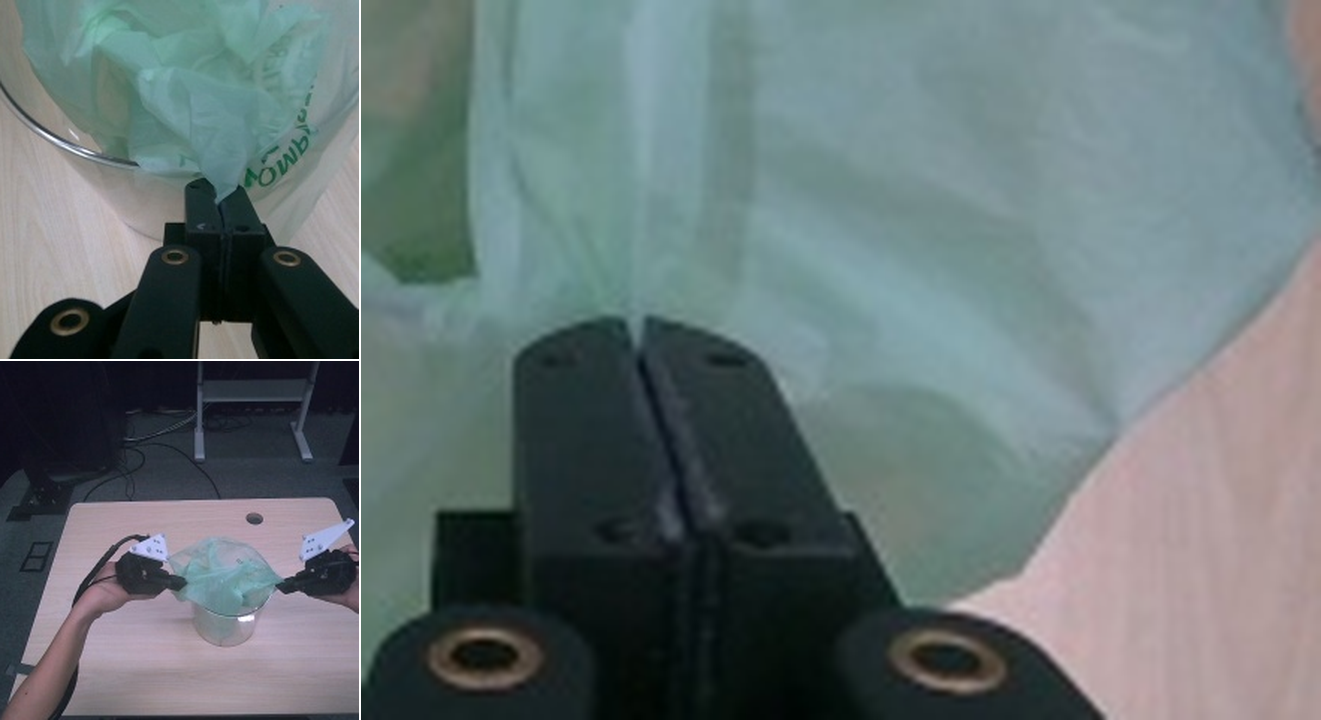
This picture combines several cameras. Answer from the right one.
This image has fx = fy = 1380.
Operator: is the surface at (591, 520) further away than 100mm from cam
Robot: Nope.
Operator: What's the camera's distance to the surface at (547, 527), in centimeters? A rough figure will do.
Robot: About 8cm.
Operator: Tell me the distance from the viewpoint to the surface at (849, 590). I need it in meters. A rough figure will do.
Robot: About 0.08m.
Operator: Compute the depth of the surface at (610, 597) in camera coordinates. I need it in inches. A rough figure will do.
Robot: About 3in.
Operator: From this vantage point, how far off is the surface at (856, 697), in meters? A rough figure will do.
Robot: About 0.07m.
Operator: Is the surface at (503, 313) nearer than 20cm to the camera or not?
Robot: Yep.
